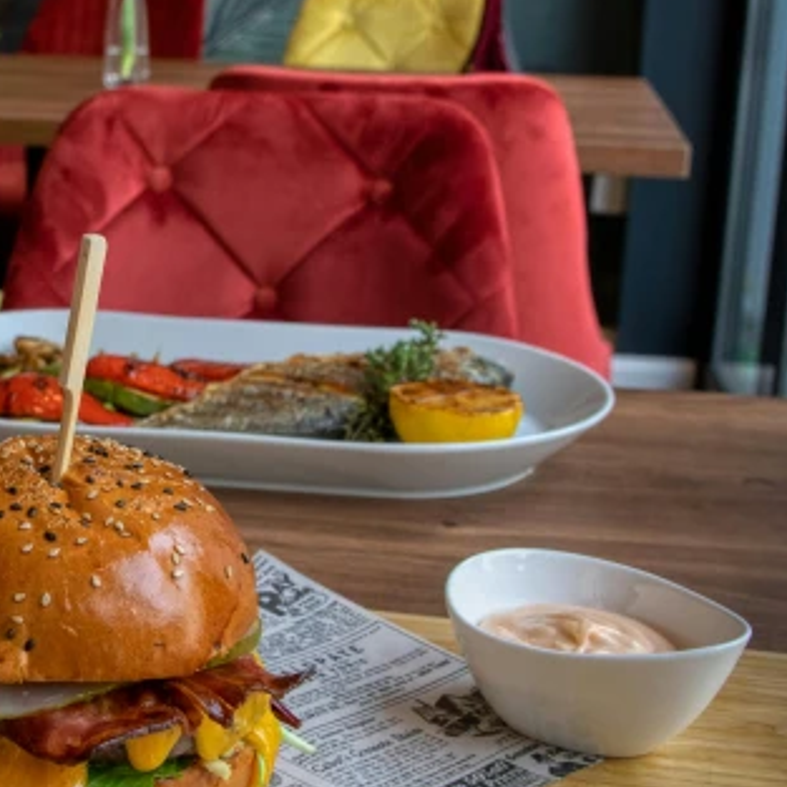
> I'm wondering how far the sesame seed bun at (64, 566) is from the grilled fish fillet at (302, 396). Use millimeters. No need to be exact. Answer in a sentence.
The real-world distance between the grilled fish fillet at (302, 396) and the sesame seed bun at (64, 566) is approximately 345 mm.
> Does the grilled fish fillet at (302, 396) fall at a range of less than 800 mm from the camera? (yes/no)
No
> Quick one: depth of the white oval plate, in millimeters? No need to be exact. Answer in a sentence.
The white oval plate appears at a camera distance of 1052 mm.
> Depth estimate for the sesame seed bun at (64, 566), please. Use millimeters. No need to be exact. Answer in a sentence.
The image puts the sesame seed bun at (64, 566) at a depth of 776 mm.
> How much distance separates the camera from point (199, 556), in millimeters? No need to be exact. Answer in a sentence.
From where the picture was taken, point (199, 556) is about 798 mm away.
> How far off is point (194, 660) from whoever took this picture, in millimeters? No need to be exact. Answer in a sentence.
Measured from the camera, point (194, 660) is 783 mm away.
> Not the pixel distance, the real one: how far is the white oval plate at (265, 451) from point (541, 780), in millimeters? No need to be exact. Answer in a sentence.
Measured point to point, the white oval plate at (265, 451) and point (541, 780) are 266 mm apart.
